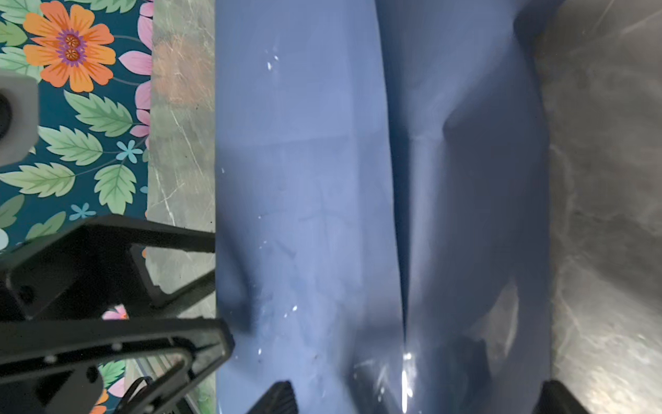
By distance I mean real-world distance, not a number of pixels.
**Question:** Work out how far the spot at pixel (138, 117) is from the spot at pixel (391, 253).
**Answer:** 25.0 inches

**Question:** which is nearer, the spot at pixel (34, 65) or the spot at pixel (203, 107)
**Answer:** The spot at pixel (203, 107)

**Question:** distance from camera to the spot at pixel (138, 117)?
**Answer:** 24.6 inches

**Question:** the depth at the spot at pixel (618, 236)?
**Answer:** 4.1 inches

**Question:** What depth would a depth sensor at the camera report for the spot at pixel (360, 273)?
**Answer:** 3.7 inches

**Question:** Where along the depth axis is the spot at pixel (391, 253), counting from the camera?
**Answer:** 3.4 inches

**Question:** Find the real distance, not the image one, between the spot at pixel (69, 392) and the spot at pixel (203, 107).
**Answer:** 11.2 inches

